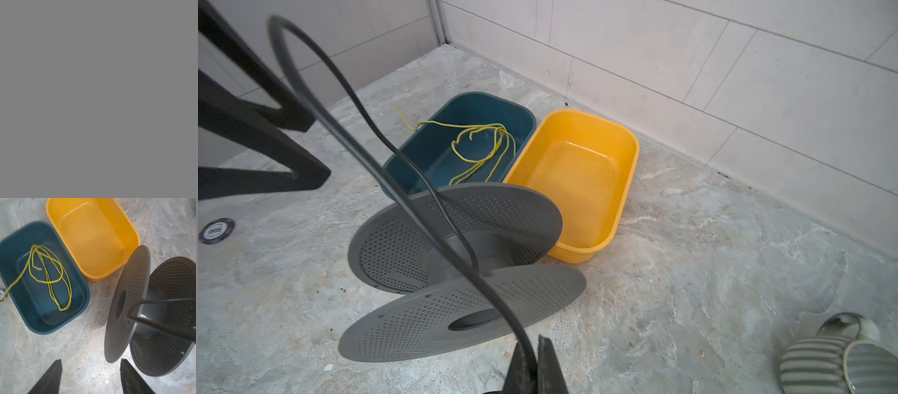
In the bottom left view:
three-part gripper move to the yellow bin at [92, 240]: 0.4 inches right, 3.8 inches up, 12.2 inches forward
the teal bin at [7, 248] left-right relation to gripper: left
Vertical end effector aim correction toward the teal bin at [7, 248] (wrist cam): up
gripper advance to level with the teal bin at [7, 248]: 9.9 inches
